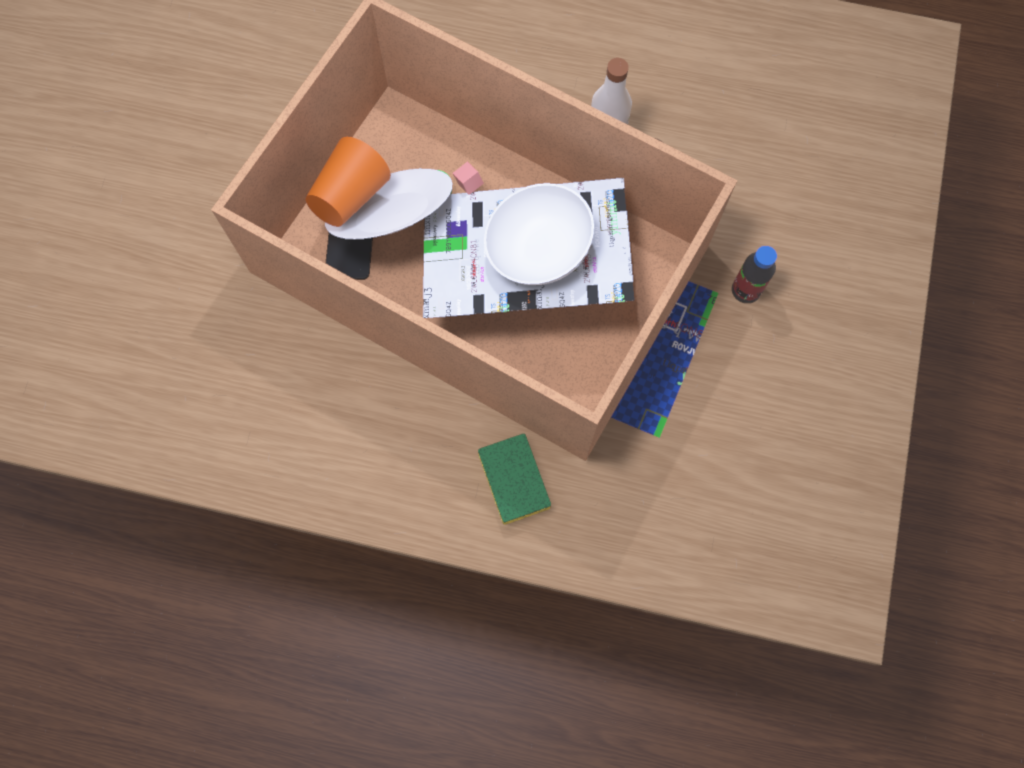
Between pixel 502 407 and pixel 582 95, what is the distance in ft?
1.844

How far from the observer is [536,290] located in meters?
1.467

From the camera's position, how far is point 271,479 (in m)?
1.536

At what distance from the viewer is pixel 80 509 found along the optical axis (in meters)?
2.265

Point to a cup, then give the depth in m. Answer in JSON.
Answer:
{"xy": [347, 181], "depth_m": 1.483}

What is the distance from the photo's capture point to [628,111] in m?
1.552

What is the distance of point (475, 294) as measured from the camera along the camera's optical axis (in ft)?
4.843

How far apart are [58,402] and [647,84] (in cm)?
106.0

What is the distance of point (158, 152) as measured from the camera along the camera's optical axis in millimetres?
1689

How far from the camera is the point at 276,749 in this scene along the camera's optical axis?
83.65 inches

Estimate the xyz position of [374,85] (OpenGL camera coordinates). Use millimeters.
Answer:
(-220, 478, -1670)

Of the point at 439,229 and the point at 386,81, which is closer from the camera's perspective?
the point at 439,229

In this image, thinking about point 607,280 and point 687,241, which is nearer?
point 607,280

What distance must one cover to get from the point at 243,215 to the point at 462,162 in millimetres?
379

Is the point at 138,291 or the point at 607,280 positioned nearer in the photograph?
the point at 607,280

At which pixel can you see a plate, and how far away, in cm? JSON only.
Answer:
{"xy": [397, 204], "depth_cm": 155.8}

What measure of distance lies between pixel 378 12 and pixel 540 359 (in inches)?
22.18

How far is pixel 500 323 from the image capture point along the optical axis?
1.602m

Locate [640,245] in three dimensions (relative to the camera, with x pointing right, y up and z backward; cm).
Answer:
(20.2, 21.8, -164.0)
